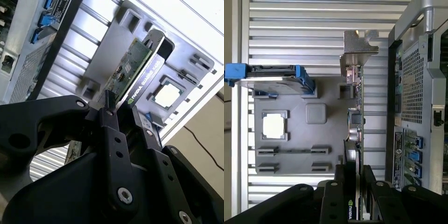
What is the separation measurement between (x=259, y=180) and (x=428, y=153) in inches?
13.67

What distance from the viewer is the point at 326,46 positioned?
0.40 metres

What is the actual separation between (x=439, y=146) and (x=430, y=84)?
0.256 ft

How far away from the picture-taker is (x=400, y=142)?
37.7 cm

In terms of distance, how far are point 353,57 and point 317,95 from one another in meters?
0.21

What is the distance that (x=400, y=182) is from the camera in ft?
1.24

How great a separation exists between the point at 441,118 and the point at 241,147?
39.1cm

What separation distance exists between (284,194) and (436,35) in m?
0.26

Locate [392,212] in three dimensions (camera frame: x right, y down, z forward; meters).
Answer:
(0.025, 0.045, 0.081)

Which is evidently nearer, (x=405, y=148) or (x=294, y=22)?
(x=405, y=148)

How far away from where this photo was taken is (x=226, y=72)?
0.24m

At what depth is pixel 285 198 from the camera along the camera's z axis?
3.81 inches

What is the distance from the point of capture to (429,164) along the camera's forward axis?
228 mm

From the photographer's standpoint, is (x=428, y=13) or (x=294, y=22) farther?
(x=294, y=22)

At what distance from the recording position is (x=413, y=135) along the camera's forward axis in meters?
0.28

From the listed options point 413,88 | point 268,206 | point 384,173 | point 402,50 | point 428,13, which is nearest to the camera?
point 268,206

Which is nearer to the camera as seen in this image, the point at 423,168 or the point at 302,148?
the point at 423,168

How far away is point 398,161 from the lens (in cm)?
37.7

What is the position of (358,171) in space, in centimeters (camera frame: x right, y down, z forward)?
(1.8, 4.9, 15.2)

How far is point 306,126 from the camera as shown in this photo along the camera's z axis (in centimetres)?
39.2

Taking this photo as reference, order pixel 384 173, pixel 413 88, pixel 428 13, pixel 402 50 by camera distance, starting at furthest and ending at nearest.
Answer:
1. pixel 384 173
2. pixel 402 50
3. pixel 413 88
4. pixel 428 13

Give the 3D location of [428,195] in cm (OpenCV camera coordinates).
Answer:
(5.2, 4.7, 10.2)

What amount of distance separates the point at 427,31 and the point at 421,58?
35 mm
